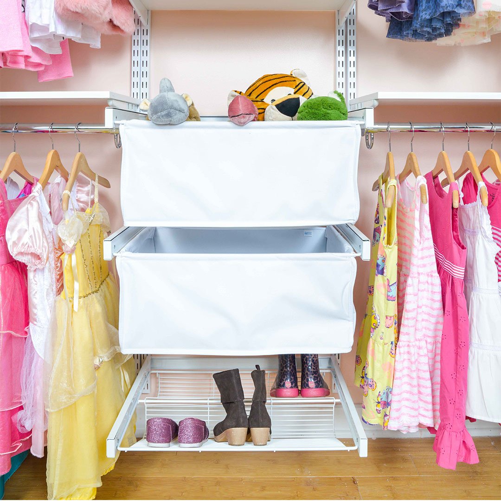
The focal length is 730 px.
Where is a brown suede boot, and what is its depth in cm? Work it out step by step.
Location: (259, 410)
Edges: (258, 365), (261, 444)
Size in the image = √((261 − 258)² + (444 − 365)²) = 79 px
Physical size ≈ 19.6 cm
Depth = focal length × physical size ÷ size in the image = 730 × 19.6 ÷ 79 = 181.1 cm
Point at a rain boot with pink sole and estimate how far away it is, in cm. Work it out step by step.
Location: (312, 378)
Edges: (306, 355), (317, 396)
Size in the image = √((317 − 306)² + (396 − 355)²) = 42 px
Physical size ≈ 11.3 cm
Depth = focal length × physical size ÷ size in the image = 730 × 11.3 ÷ 42 = 196.4 cm
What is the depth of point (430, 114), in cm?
208.6
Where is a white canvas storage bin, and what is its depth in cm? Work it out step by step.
Location: (236, 292)
Edges: (120, 292), (352, 288)
Size in the image = √((352 − 120)² + (292 − 288)²) = 232 px
Physical size ≈ 53.3 cm
Depth = focal length × physical size ÷ size in the image = 730 × 53.3 ÷ 232 = 167.7 cm
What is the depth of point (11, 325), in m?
1.735
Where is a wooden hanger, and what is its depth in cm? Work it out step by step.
Location: (81, 169)
Edges: (66, 210), (79, 123)
Size in the image = √((79 − 66)² + (210 − 123)²) = 88 px
Physical size ≈ 21.9 cm
Depth = focal length × physical size ÷ size in the image = 730 × 21.9 ÷ 88 = 181.7 cm
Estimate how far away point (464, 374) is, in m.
1.710
